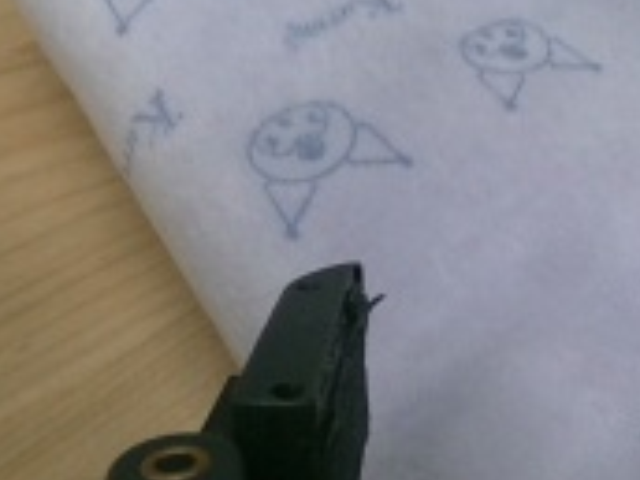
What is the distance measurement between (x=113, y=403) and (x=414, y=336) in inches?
2.42

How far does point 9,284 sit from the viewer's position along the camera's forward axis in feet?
0.573

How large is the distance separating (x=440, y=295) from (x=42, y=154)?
0.103 metres

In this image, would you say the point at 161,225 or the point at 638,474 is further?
the point at 161,225

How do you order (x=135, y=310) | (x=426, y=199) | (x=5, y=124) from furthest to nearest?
(x=5, y=124), (x=135, y=310), (x=426, y=199)

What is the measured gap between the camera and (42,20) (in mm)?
185

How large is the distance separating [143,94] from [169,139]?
12 mm

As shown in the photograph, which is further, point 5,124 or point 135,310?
point 5,124

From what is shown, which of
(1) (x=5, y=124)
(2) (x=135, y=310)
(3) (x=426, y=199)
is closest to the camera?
(3) (x=426, y=199)

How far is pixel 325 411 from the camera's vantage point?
0.074 metres

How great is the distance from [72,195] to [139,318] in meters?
0.036

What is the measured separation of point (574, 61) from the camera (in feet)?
0.560

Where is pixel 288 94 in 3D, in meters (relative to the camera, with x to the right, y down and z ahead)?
(-0.006, -0.028, 0.161)

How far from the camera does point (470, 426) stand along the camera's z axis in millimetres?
129

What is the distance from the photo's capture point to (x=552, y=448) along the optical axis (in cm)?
12.6

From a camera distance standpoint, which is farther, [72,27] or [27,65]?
[27,65]

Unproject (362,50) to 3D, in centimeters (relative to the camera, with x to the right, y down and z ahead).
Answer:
(0.9, -3.9, 16.9)

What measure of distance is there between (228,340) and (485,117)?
0.066 m

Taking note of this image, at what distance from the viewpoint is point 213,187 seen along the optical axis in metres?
0.152

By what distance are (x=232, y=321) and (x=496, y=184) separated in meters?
0.055

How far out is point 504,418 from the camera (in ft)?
0.424

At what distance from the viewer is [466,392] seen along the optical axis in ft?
0.432

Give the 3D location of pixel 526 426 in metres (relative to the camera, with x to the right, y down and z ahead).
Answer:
(0.034, 0.031, 0.128)
